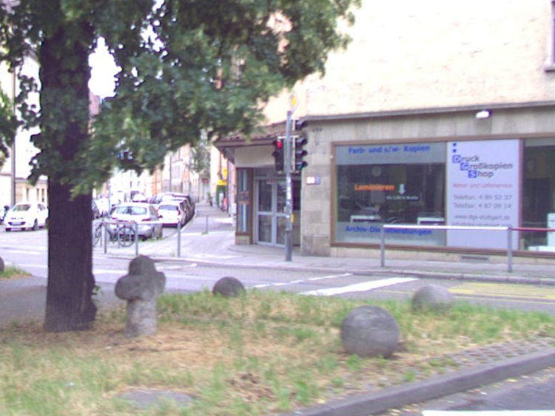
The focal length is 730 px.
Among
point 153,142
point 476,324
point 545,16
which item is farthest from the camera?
point 545,16

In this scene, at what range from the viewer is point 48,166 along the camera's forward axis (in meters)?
7.50

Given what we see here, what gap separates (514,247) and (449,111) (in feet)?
12.4

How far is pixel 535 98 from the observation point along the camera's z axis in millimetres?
17528

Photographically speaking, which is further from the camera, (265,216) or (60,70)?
(265,216)

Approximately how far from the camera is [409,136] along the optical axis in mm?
18772

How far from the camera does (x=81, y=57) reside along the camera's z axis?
6.31 metres

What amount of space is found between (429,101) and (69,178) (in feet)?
44.2

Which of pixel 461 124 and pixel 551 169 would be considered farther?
pixel 551 169

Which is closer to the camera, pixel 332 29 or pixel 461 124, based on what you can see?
pixel 332 29

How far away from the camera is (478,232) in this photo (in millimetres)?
18051

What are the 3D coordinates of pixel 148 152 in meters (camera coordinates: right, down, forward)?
(-1.06, -0.44, 5.94)

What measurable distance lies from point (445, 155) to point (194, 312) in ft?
35.4

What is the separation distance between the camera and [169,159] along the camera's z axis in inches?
240

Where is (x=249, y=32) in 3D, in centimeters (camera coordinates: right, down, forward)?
(-30, -166, 720)

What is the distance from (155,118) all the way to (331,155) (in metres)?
14.3

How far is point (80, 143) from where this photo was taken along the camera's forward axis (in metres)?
6.20

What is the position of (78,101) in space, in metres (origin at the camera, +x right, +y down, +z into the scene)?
(-1.76, -0.92, 6.32)

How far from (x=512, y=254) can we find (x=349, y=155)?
14.2ft

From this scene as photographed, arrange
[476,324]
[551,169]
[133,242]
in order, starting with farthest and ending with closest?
[133,242]
[551,169]
[476,324]

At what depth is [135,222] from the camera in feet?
94.2

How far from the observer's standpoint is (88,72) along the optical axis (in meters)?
7.31

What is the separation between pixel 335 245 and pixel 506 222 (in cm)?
399
